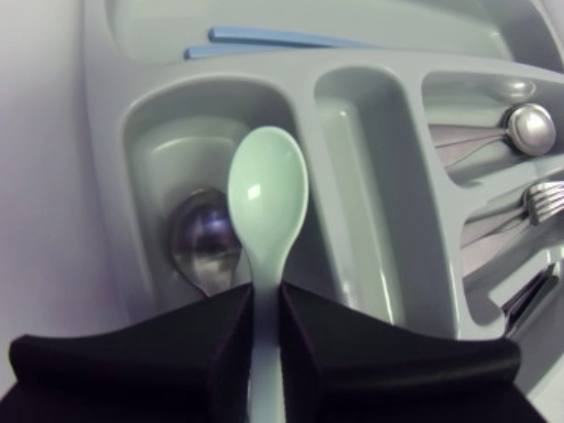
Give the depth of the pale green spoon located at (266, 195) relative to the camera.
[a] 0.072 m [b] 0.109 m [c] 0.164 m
b
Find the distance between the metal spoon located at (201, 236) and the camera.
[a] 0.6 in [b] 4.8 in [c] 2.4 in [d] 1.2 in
b
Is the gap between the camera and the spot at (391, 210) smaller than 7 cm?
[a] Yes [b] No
b
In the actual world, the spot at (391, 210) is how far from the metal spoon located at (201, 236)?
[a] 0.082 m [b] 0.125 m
a
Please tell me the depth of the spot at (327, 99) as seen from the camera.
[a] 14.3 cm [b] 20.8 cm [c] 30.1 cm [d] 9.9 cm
a
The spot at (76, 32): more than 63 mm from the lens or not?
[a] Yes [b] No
a
